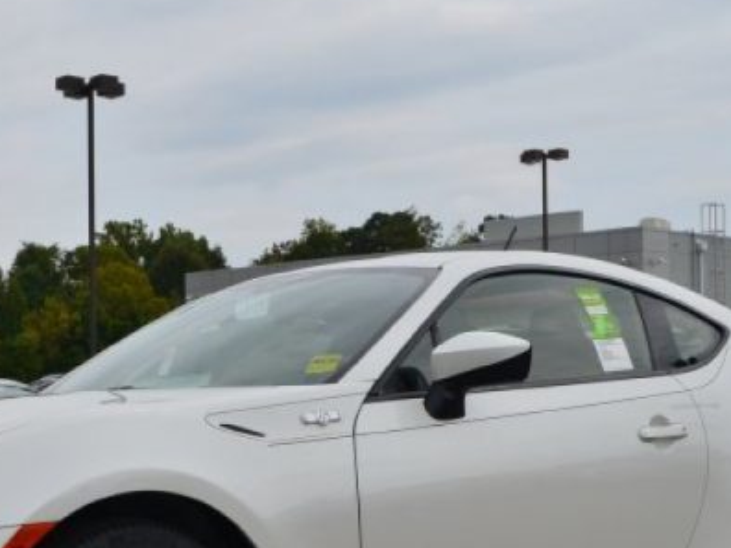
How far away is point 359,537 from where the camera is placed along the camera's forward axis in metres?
3.78

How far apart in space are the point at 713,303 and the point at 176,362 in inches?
87.2

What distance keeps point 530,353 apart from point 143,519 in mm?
1480

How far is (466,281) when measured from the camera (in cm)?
451

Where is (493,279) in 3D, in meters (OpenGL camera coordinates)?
(0.41, -0.02, -4.62)

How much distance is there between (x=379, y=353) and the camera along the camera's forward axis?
13.5 feet

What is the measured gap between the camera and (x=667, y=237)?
48.5 m

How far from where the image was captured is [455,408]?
4.06 meters

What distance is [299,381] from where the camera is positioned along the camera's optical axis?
13.2 feet

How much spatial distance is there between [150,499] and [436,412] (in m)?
0.94

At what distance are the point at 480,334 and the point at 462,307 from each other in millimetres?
430

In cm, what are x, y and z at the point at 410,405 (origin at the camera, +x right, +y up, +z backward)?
(13, -37, -404)

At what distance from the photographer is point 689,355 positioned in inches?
198

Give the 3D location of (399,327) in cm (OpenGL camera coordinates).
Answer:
(10, -16, -423)

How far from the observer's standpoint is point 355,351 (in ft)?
13.6

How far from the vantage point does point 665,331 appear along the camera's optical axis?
5.03 metres
